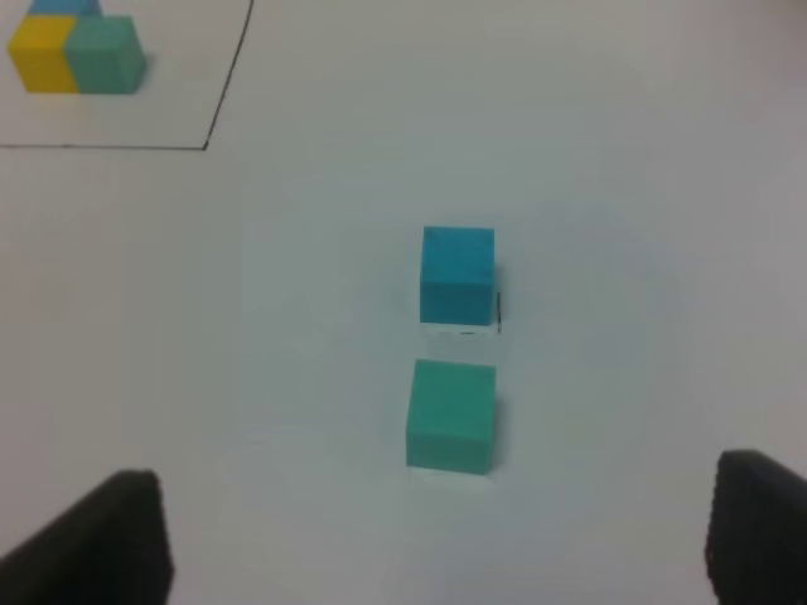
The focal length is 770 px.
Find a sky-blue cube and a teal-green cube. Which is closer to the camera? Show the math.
Sky-blue cube: at (458, 270), depth ≈ 41.8 cm
Teal-green cube: at (452, 403), depth ≈ 37.0 cm
Compare the depths: 37.0 < 41.8
Answer: teal-green cube
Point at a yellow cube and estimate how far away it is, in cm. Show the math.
Location: (38, 43)
Opposite edges: (10, 55), (65, 53)
Apparent size = √((65 − 10)² + (55 − 53)²) = 55 px
Real size ≈ 4.0 cm
Distance from the camera = focal length × real size / apparent size = 770 × 4.0 / 55 = 56.0 cm
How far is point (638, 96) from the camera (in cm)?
56.8
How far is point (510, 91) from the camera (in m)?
0.572
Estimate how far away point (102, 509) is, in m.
0.101
